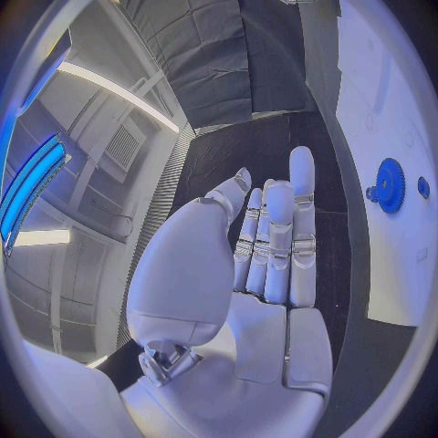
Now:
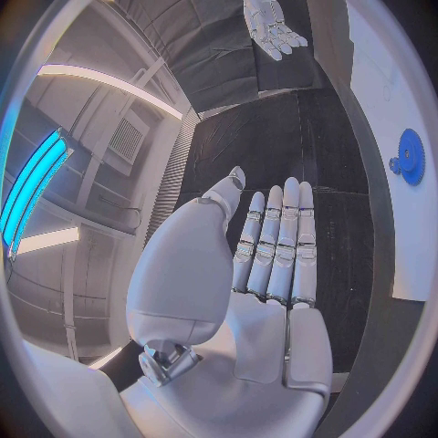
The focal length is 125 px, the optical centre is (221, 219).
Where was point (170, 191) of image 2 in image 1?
[162, 202]
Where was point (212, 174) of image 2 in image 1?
[204, 190]
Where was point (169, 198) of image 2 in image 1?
[161, 210]
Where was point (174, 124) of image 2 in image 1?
[170, 137]
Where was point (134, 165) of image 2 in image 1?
[129, 173]
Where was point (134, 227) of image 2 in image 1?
[125, 235]
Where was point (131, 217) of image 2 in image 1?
[123, 225]
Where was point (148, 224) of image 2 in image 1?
[139, 234]
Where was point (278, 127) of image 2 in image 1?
[269, 148]
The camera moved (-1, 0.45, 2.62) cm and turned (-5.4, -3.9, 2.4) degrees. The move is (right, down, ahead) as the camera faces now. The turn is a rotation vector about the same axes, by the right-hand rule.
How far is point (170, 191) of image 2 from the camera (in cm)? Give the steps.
Match in image 1: (162, 202)
Lens distortion: small
Corrected for the turn = (162, 202) rotated by (5.4, 3.9, -2.4) degrees = (170, 193)
Parallax in y = 193 - 191 = 2 px, too small to triangulate
Estimated depth ~ 129.3 cm
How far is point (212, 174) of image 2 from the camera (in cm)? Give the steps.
Match in image 1: (204, 190)
Lens distortion: too large to triangulate
Estimated depth ~ 98.7 cm
